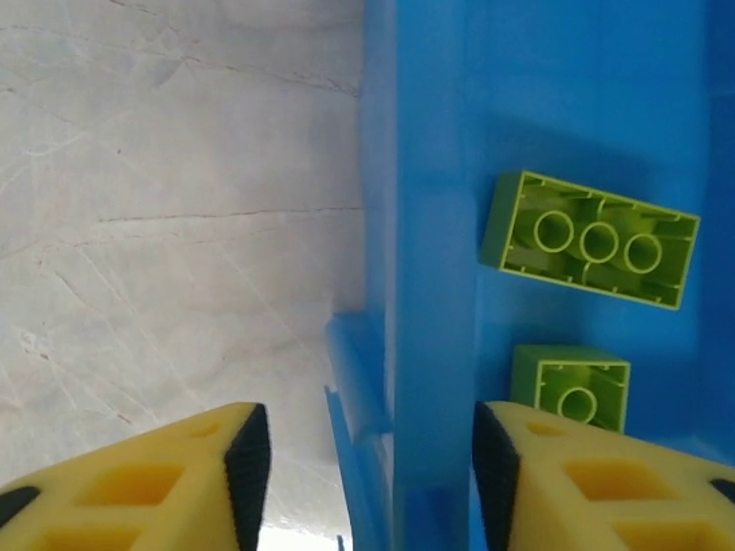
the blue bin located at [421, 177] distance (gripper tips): 0.047 m
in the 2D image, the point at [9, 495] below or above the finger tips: below
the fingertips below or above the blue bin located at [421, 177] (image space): below
